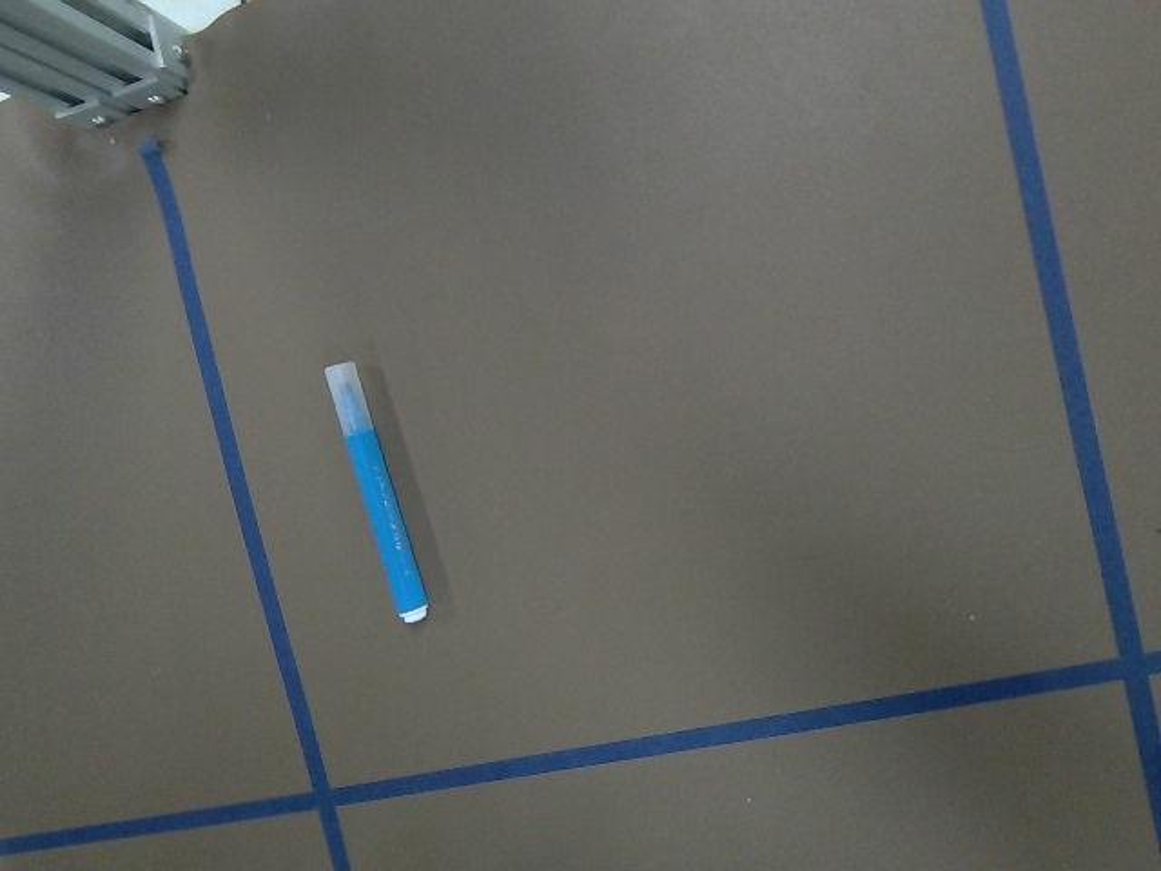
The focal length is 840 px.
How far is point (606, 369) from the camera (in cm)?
39.8
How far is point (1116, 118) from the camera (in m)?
0.350
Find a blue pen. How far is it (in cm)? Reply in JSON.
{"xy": [349, 398], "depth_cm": 41.4}
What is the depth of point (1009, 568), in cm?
37.0
